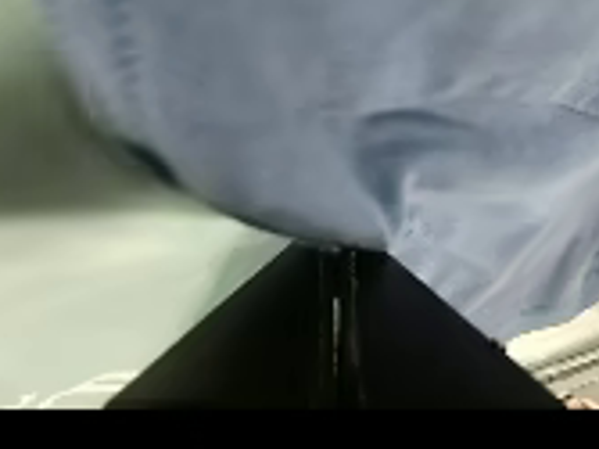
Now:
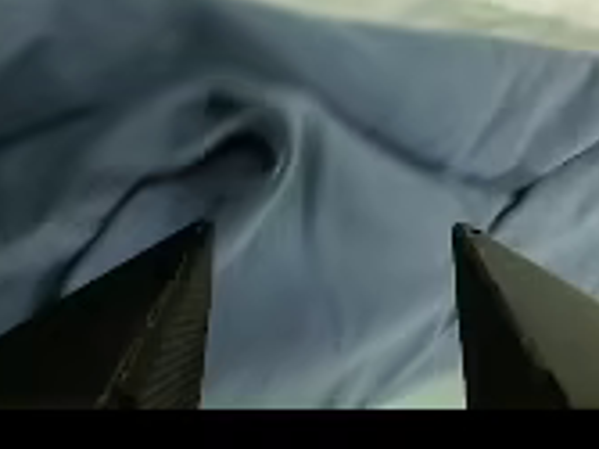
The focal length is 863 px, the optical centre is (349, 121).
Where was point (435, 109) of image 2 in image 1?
out of view
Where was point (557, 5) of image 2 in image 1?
out of view
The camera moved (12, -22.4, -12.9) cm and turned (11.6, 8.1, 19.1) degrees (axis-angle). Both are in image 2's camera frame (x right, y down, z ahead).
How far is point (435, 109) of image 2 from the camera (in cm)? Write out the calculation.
In image 1: out of view, so can't triangulate
Estimated depth: about 31.2 cm
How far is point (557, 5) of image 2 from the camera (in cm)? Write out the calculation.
In image 1: out of view, so can't triangulate
Estimated depth: about 35.6 cm
